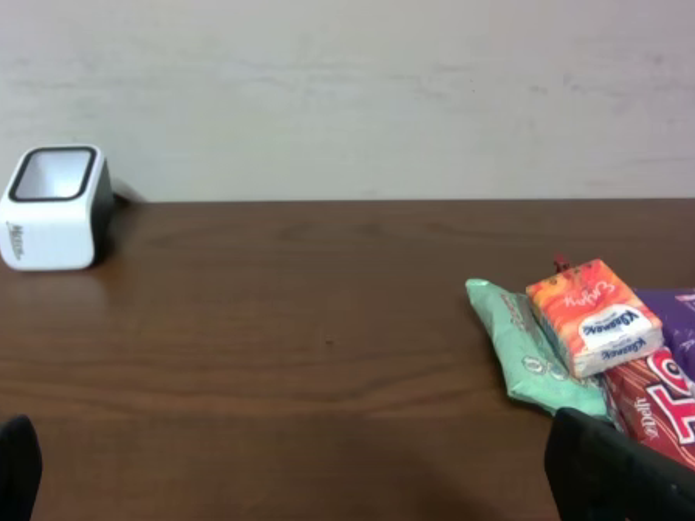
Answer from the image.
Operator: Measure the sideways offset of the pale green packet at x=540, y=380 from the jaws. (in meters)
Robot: right: 0.157 m
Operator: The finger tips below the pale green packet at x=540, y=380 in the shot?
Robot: yes
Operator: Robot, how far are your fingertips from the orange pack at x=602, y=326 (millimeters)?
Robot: about 287 mm
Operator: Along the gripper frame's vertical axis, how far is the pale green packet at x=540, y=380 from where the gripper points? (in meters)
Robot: down: 0.117 m
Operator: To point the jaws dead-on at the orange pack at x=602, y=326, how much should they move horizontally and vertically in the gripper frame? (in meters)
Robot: right: 0.193 m; down: 0.084 m
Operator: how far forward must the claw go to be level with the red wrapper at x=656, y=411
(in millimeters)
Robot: about 153 mm
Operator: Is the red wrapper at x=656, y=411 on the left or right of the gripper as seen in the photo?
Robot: right
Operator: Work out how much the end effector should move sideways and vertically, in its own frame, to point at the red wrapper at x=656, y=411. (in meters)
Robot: right: 0.208 m; down: 0.114 m
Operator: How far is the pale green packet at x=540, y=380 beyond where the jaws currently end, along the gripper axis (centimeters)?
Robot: about 18.6 cm
